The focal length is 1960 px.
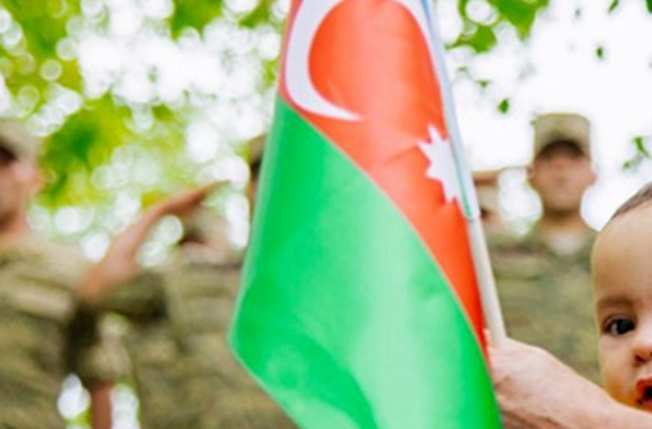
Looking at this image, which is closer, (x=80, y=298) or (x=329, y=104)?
(x=329, y=104)

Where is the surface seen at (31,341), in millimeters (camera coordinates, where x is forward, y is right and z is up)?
(7549, -1132, -488)

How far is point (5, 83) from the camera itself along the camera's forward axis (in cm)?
1132

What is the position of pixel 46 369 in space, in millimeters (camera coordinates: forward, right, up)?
(7639, -1085, -600)

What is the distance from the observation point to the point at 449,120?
234cm

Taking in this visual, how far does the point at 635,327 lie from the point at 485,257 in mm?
199

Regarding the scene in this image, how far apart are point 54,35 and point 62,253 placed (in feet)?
8.56

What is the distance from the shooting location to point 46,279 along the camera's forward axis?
758 cm

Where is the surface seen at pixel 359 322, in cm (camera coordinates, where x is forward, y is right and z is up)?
(218, 4, -12)

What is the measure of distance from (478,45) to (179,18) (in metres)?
1.39

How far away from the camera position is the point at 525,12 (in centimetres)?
880

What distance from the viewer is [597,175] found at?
7790 mm

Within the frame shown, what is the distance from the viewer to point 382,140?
7.55ft

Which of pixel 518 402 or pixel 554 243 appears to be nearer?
pixel 518 402

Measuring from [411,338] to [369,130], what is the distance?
0.90 ft

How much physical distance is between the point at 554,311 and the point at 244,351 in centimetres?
530

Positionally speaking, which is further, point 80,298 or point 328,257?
point 80,298

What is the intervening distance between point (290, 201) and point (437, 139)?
7.6 inches

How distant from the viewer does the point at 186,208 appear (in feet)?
27.0

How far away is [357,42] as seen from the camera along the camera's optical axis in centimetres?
232

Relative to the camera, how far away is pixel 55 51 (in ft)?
33.8
